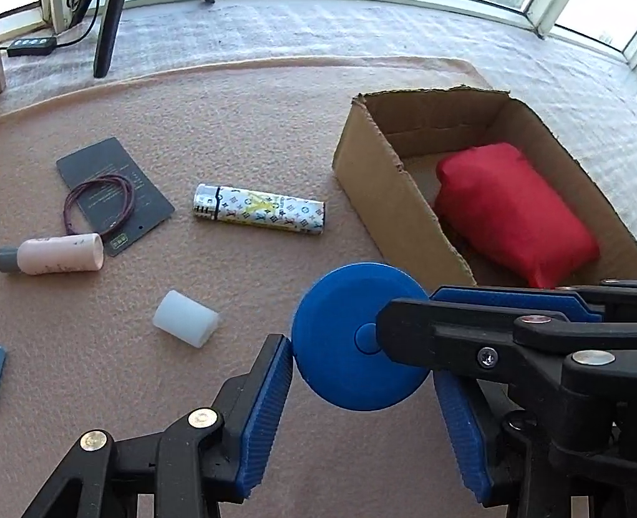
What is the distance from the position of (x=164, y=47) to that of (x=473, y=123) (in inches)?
13.13

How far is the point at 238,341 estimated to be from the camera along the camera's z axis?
0.699 feet

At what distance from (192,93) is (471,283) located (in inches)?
11.12

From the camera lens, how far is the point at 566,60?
681 millimetres

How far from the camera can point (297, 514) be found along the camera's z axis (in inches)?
6.60

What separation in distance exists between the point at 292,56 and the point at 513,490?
0.420 meters

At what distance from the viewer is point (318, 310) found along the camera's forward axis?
111 mm

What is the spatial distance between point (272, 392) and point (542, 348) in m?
0.067

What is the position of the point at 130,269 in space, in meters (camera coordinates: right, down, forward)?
(-0.117, 0.008, 0.220)

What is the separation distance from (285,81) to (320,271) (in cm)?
21.1

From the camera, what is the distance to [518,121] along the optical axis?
31.2cm

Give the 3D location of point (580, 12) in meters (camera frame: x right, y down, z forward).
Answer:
(0.747, -0.725, 0.760)

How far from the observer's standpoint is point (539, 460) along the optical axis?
5.8cm

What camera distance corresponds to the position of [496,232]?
0.249 meters

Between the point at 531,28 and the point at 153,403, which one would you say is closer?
the point at 153,403

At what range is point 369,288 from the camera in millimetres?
111

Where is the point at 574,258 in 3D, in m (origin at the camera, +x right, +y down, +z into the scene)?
(0.190, 0.002, 0.242)

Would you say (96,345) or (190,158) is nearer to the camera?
(96,345)

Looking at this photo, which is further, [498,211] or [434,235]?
[498,211]

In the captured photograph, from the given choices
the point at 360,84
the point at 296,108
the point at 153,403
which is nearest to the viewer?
the point at 153,403

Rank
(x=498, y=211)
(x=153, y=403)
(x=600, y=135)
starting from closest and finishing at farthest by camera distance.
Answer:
1. (x=153, y=403)
2. (x=498, y=211)
3. (x=600, y=135)

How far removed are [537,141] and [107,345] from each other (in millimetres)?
373

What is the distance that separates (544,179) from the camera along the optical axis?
30.3 cm
